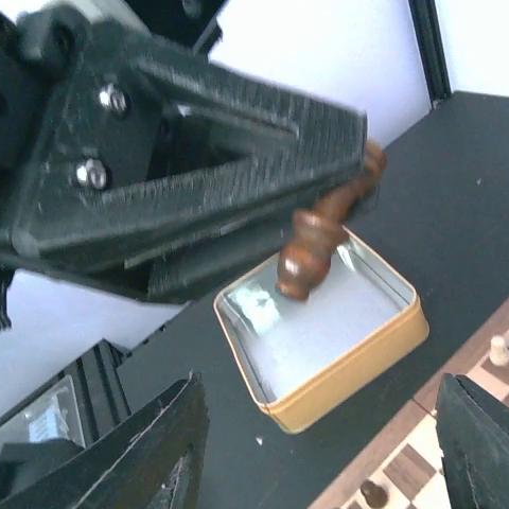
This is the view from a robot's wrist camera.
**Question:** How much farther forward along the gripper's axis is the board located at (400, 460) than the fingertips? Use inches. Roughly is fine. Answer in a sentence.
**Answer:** To be level with the board, the gripper must still advance 6 inches.

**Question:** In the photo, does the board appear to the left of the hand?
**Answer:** No

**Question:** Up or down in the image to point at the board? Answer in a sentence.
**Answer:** For the jaws to point directly at the board, the camera frame direction is down.

